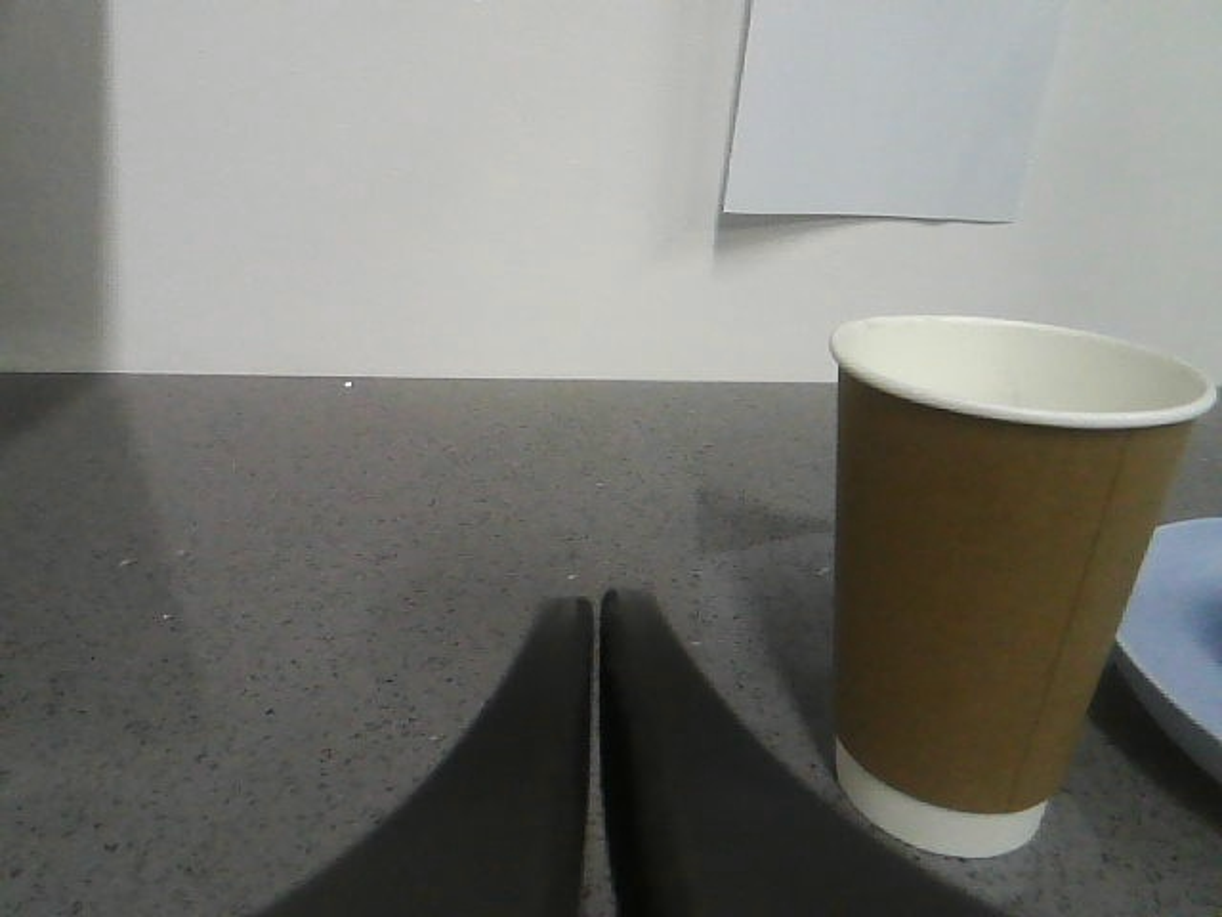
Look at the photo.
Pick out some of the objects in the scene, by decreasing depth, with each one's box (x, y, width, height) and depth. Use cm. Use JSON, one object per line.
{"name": "white paper sheet", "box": [724, 0, 340, 222], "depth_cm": 58.5}
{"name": "brown paper cup", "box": [832, 317, 384, 539], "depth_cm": 21.2}

